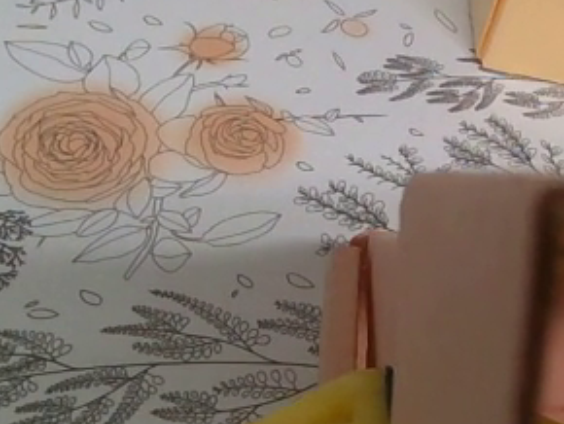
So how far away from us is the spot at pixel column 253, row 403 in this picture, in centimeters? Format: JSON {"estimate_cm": 16.8}
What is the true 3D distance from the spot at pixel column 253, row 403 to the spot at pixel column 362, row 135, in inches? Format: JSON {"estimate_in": 3.4}
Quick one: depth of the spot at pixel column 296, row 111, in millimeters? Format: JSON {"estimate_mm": 223}
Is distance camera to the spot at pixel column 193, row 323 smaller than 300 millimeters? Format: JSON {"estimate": true}
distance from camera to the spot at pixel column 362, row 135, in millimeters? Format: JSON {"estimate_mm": 220}
